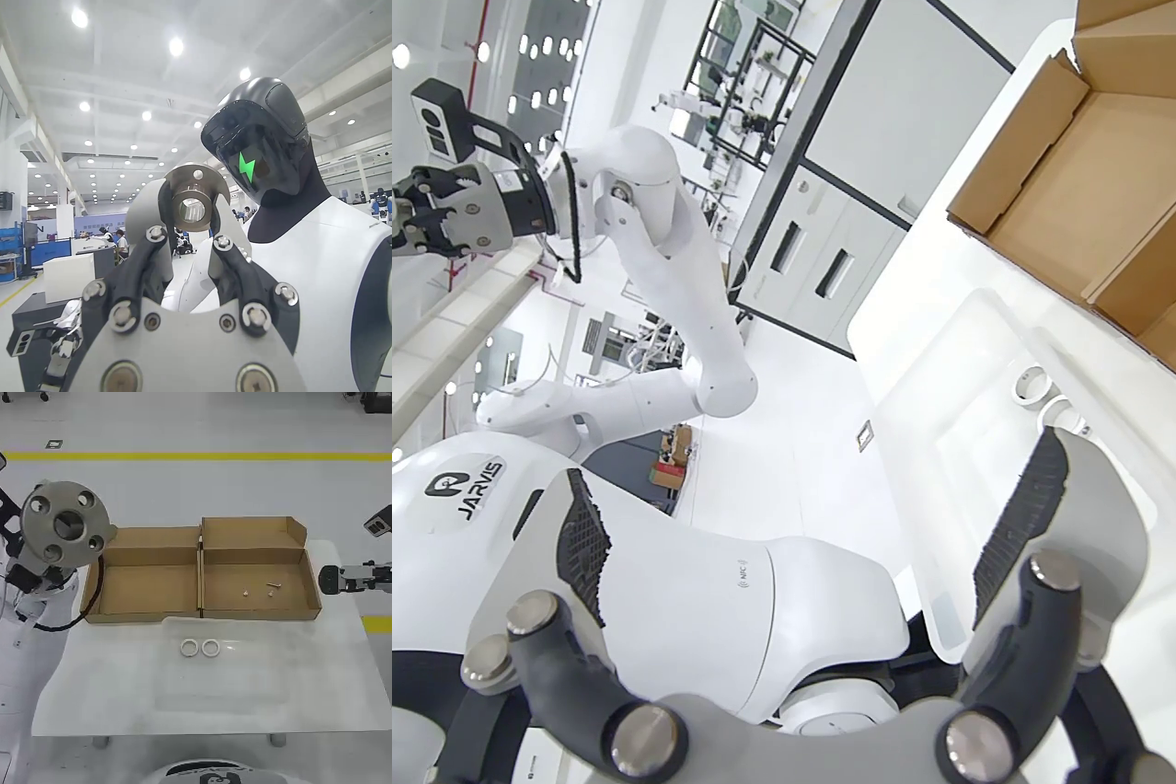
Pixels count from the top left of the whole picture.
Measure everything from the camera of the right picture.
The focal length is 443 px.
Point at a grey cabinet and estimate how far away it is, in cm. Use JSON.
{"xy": [822, 240], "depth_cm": 101.7}
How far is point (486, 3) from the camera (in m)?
4.159
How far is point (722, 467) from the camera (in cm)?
427.9
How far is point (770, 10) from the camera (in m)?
4.701
